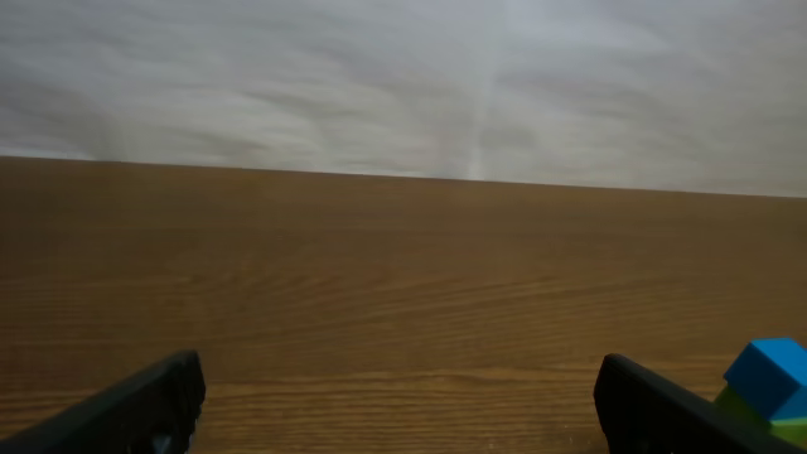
Input: gap between jaw tips and the small blue block?
a: 49.9 centimetres
b: 23.1 centimetres
Output: b
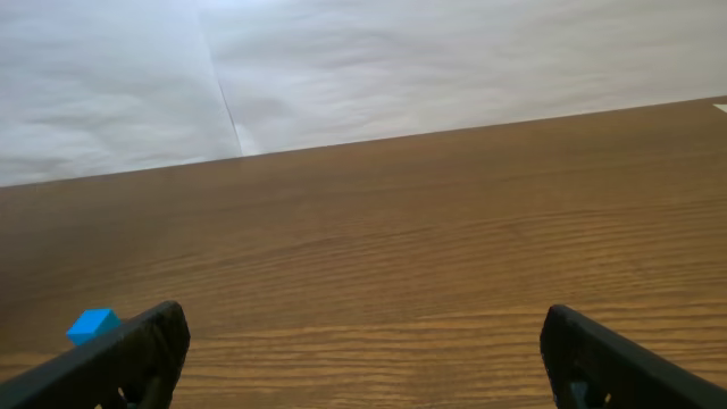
Input: gap between jaw tips and the small blue block?
a: 32.5 centimetres
b: 70.5 centimetres
c: 15.0 centimetres
Output: a
